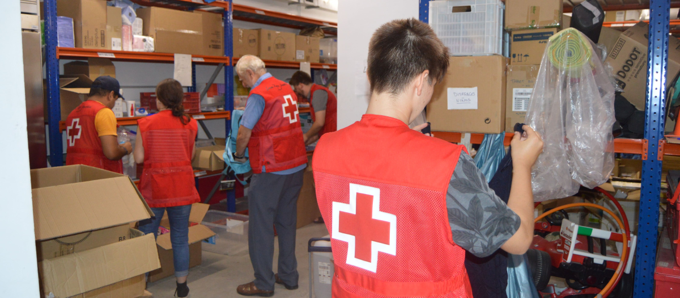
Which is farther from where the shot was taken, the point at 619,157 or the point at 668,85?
the point at 619,157

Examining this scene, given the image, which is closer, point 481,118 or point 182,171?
point 481,118

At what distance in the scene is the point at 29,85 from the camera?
3205 mm

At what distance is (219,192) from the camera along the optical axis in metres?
5.90

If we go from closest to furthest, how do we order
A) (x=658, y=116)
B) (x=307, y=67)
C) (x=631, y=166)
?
(x=658, y=116), (x=631, y=166), (x=307, y=67)

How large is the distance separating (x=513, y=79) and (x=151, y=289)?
2918mm

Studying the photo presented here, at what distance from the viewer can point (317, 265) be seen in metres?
2.57

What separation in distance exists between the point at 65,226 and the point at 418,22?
1.39 metres

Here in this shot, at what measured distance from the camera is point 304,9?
6.55 m

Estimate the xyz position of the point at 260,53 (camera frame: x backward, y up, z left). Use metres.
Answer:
(-5.32, 1.13, 0.93)

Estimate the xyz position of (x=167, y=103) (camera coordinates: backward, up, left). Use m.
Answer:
(-3.06, 0.31, 1.17)

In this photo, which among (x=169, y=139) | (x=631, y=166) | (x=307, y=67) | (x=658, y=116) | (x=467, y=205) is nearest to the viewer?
(x=467, y=205)

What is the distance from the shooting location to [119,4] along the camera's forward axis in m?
3.91

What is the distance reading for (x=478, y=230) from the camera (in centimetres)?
100

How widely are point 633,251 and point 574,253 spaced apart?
0.24m

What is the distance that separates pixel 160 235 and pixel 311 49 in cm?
329

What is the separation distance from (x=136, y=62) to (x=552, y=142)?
4514mm

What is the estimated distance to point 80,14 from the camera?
141 inches

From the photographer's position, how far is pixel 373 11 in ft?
9.64

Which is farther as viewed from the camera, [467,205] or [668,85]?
[668,85]

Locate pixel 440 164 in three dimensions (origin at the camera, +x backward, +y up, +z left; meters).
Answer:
(-0.98, -0.03, -0.22)

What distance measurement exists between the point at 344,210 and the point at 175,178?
2265 millimetres

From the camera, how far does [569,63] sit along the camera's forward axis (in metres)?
1.76
